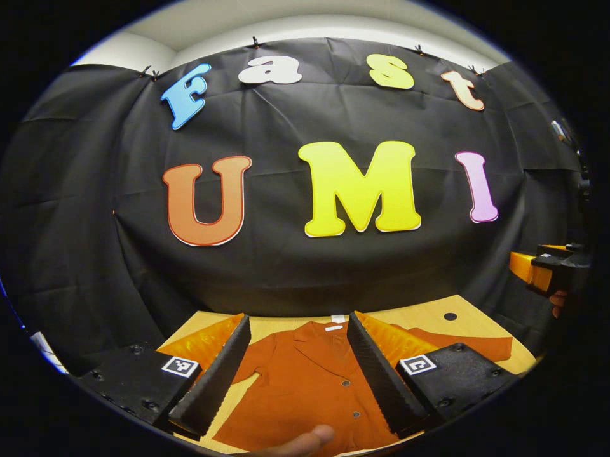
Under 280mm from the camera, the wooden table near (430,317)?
No
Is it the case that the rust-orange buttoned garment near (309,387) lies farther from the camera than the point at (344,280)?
No
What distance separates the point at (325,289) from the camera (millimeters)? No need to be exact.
Close to 579mm.
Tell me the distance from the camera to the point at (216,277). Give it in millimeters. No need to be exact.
It's about 582mm away.
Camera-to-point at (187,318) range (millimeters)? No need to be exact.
That's 652mm.
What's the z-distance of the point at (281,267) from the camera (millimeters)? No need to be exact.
Roughly 563mm from the viewpoint.
